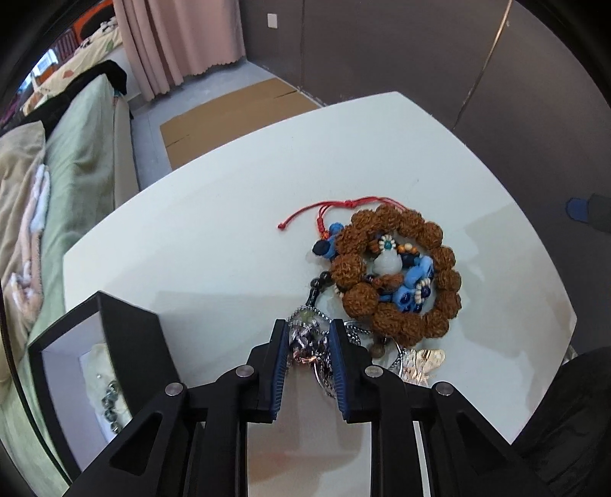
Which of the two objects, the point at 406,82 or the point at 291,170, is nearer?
the point at 291,170

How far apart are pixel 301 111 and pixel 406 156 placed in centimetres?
88.4

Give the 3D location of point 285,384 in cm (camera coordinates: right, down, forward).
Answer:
(-1.3, 6.9, 12.4)

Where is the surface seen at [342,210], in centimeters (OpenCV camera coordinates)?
(2.5, -3.9, 16.4)

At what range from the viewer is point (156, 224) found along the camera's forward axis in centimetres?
15.8

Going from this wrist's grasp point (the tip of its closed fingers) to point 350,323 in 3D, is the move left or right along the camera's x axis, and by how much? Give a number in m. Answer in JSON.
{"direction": "right", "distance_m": 0.025}

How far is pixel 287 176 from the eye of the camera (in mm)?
174

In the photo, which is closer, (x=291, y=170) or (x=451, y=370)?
(x=451, y=370)

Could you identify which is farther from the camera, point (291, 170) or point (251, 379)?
point (291, 170)

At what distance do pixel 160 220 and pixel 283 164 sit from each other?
0.362ft

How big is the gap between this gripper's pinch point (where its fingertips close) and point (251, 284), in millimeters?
44

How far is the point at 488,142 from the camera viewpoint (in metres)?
0.39

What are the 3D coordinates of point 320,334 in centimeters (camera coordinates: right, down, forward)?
(0.7, 3.7, 12.5)

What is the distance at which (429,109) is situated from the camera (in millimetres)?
484

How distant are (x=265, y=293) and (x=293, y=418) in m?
0.08

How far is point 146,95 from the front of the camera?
850mm

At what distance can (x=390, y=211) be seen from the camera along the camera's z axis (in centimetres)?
14.0

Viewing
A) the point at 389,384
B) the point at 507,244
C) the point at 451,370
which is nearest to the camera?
the point at 389,384

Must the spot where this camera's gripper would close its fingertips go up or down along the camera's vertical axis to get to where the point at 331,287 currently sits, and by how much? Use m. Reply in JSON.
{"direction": "up", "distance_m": 0.021}

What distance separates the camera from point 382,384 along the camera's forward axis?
0.07 meters

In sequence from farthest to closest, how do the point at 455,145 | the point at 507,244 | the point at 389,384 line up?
the point at 455,145
the point at 507,244
the point at 389,384

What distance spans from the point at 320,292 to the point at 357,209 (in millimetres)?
67

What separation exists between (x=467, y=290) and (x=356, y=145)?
5.98 inches

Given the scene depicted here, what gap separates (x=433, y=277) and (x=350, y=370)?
0.09m

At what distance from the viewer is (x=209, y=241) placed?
154 mm

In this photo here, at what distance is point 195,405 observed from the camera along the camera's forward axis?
61mm

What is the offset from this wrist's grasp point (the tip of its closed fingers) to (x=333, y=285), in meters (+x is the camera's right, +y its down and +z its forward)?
(0.017, -0.023, 0.015)
